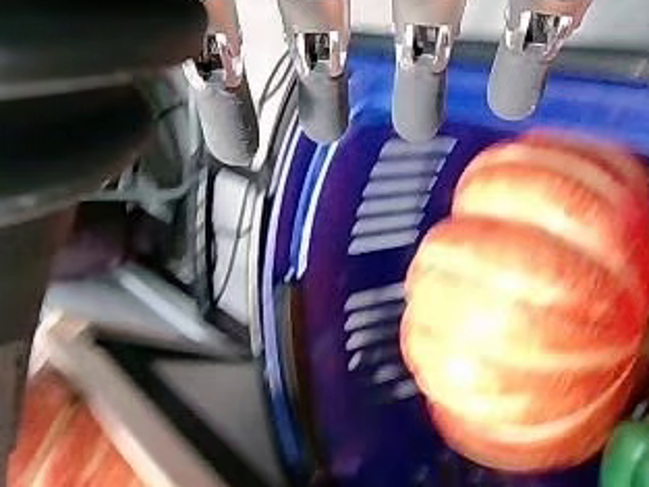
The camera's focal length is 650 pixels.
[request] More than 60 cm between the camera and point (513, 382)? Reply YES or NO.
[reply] NO.
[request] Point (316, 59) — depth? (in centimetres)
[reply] 15.7 cm.
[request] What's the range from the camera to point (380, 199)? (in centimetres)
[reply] 40.9 cm.
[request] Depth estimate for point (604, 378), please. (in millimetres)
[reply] 352 mm.
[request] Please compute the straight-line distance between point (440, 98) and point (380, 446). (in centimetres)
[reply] 32.8 cm.
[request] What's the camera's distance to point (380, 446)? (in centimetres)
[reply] 45.5 cm.
